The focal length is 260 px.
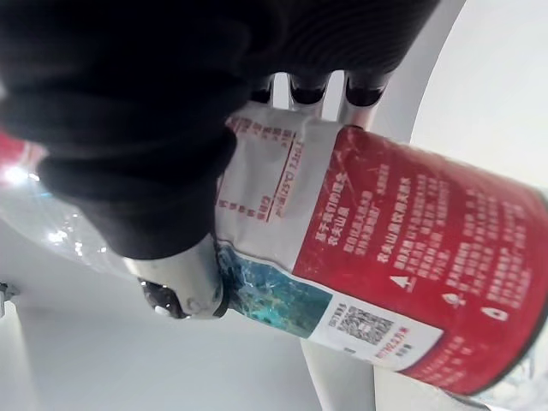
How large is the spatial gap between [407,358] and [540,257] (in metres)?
0.05

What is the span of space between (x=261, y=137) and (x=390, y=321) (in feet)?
0.23

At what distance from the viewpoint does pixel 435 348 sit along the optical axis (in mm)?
81

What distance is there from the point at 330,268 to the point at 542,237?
0.07m

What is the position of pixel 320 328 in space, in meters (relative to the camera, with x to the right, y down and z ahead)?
(0.019, 0.040, 0.090)

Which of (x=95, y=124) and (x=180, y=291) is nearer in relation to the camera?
(x=95, y=124)

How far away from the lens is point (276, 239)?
84mm

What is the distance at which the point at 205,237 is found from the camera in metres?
0.08

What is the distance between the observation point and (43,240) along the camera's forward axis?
0.10 metres

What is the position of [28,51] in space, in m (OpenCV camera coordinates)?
(-0.034, -0.023, 0.036)

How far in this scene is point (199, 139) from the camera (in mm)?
50

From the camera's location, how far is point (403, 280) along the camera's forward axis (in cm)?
7.9

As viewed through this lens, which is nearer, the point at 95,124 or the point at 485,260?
the point at 95,124

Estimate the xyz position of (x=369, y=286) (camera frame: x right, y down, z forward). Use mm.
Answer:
(32, 23, 81)

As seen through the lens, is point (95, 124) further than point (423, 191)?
No

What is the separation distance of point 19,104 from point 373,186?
0.08m

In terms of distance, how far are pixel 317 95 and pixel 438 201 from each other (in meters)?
0.08

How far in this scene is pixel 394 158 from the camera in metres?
0.08

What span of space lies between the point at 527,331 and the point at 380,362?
45 mm

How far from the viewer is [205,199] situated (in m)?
0.07

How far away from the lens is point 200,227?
2.74 inches
